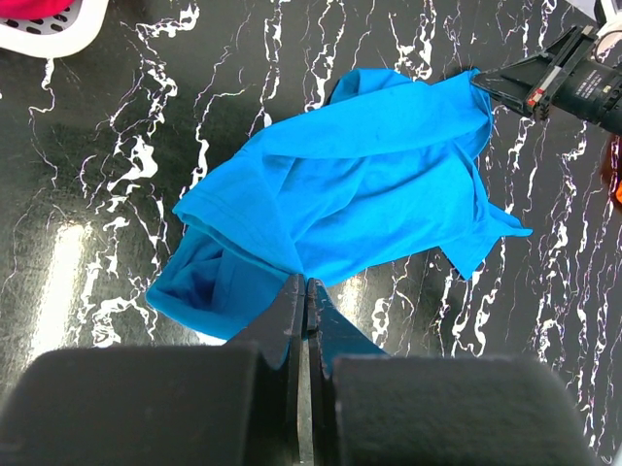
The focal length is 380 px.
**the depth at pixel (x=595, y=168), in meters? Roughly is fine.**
Its depth is about 0.62 meters.

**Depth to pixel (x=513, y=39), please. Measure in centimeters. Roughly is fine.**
54 centimeters, roughly.

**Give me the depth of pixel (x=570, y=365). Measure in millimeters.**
I'd say 611 millimeters.

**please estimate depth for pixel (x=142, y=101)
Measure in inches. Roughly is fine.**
14 inches from the camera.

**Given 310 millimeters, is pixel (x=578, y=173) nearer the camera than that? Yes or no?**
No

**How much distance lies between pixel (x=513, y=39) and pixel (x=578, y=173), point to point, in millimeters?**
The distance is about 238 millimeters.

